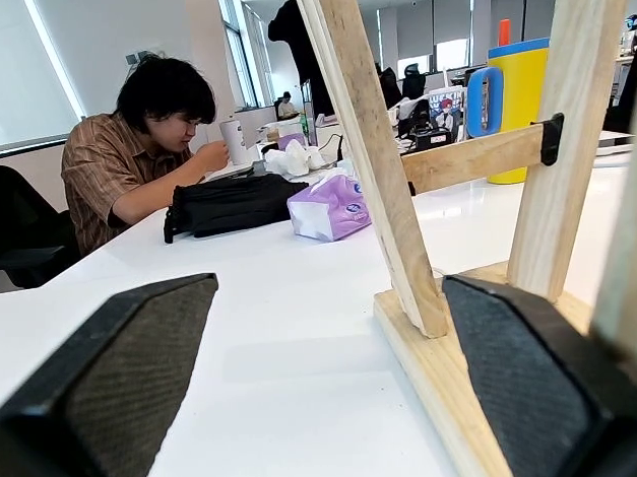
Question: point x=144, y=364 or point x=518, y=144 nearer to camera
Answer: Point x=144, y=364.

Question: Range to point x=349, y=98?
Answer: About 15.7 cm.

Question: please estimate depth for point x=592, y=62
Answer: About 15.8 cm.

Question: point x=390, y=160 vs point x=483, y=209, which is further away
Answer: Point x=483, y=209.

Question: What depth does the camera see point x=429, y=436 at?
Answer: About 16.8 cm.

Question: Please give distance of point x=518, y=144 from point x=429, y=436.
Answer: About 18.0 cm.

